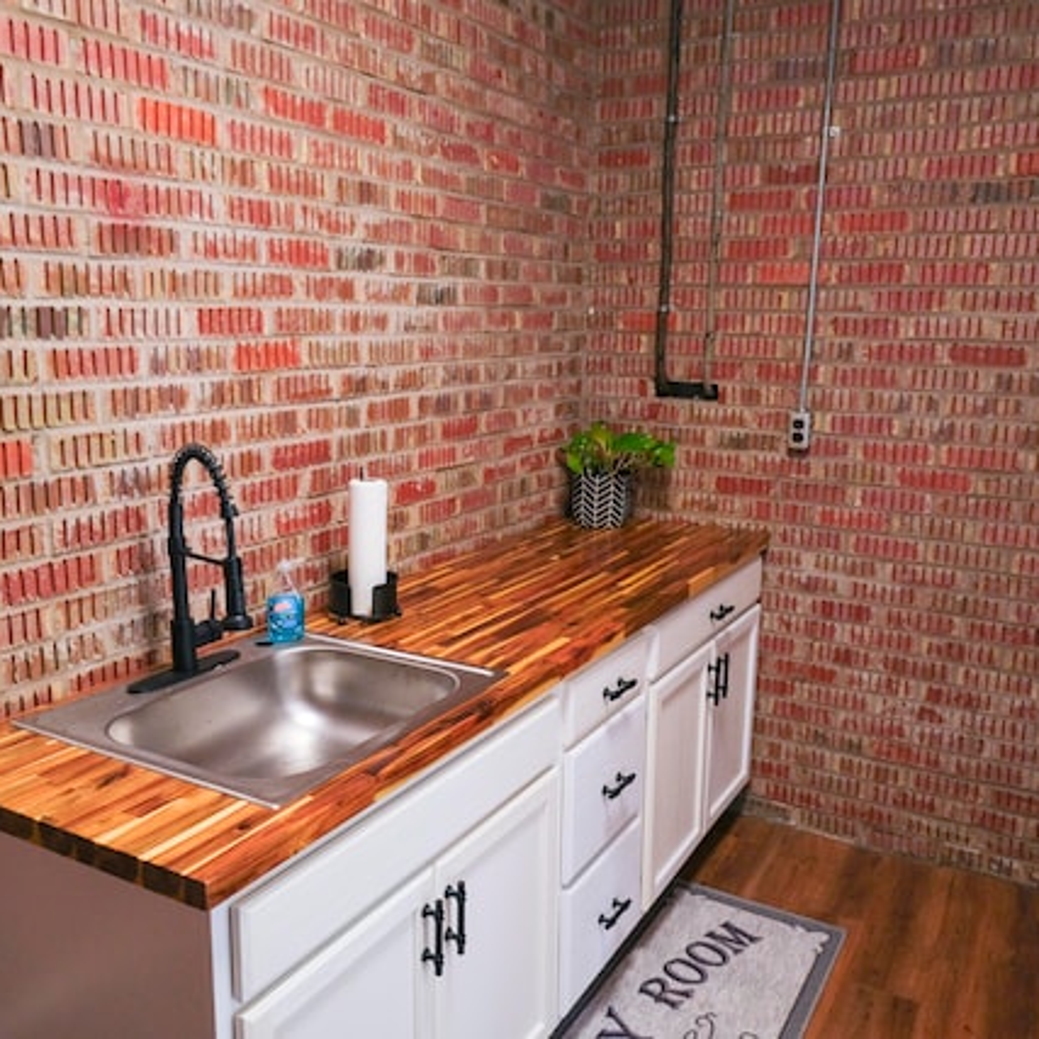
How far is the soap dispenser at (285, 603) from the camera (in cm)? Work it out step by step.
Opposite edges: (285, 560), (285, 644)
Physical size: about 15.9 cm
Size in the image = 644 - 560 = 84 px
Focal length: about 1020 px
Distance from the camera = focal length * physical size / size in the image = 1020 * 15.9 / 84 = 193.1 cm
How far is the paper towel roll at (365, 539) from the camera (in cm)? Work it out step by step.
Opposite edges: (369, 479), (367, 617)
Physical size: about 28.1 cm
Size in the image = sqrt((369 - 367)^2 + (617 - 479)^2) = 138 px
Distance from the camera = focal length * physical size / size in the image = 1020 * 28.1 / 138 = 207.7 cm
